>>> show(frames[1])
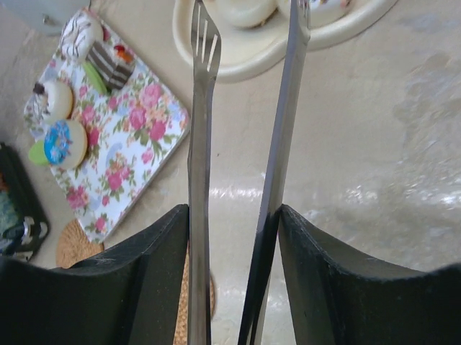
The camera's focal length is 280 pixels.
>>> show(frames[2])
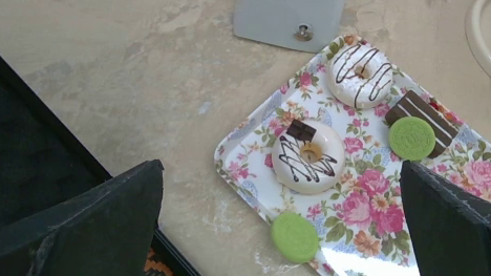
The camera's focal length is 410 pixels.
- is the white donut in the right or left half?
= right
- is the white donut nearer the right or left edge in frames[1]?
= left
